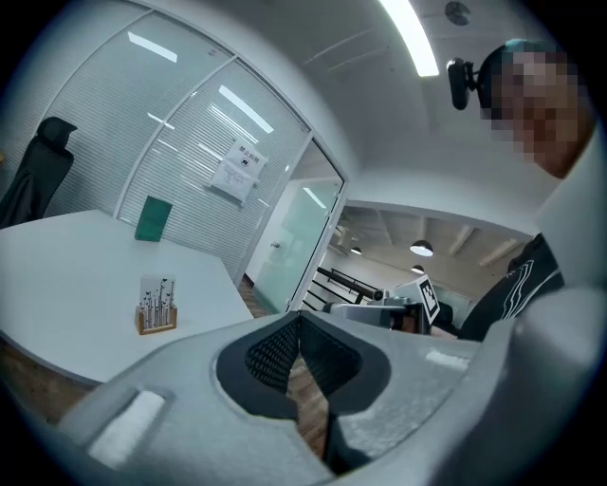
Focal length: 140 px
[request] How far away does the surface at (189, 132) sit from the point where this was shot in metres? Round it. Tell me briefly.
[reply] Close to 0.7 m.
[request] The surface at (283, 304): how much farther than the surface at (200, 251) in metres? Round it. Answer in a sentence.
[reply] It's 0.9 m farther away.
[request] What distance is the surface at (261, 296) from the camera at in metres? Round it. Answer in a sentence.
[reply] That's 2.3 m.
